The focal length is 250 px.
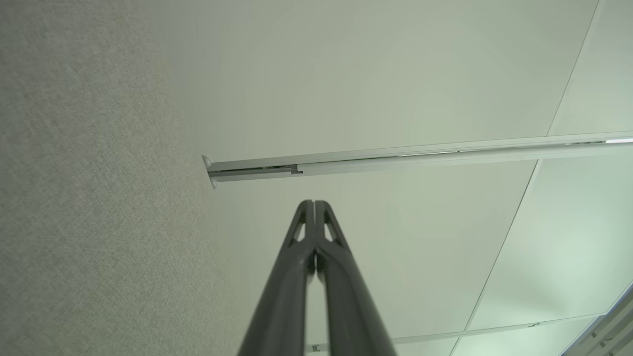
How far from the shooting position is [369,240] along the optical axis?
3.045 ft

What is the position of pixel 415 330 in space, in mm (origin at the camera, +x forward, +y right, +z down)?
(1248, 514, 794)

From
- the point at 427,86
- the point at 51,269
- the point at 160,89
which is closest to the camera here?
the point at 51,269

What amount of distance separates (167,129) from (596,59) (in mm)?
1107

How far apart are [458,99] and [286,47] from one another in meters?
0.496

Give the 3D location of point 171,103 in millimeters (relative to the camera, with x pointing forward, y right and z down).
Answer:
(310, -177, -91)

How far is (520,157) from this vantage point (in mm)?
809

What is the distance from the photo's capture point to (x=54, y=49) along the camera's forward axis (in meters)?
0.157

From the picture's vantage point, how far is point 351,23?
602 mm

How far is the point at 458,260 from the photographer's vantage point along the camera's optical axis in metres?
1.020

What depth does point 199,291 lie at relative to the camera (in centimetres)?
31.0

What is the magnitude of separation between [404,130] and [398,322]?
3.196ft

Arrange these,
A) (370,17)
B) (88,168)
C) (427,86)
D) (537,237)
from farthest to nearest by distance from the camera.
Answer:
(537,237)
(427,86)
(370,17)
(88,168)

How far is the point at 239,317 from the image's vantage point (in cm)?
45.7

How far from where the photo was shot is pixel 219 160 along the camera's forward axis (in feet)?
2.423

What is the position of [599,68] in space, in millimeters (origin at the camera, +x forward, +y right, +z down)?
(699, 846, -330)

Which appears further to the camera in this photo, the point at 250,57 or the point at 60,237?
the point at 250,57

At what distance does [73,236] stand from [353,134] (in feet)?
2.163

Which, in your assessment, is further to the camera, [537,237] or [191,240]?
[537,237]

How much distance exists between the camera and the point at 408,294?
3.611 ft

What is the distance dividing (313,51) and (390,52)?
196 mm

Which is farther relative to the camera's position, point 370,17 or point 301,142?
point 301,142

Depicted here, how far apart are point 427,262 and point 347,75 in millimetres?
798
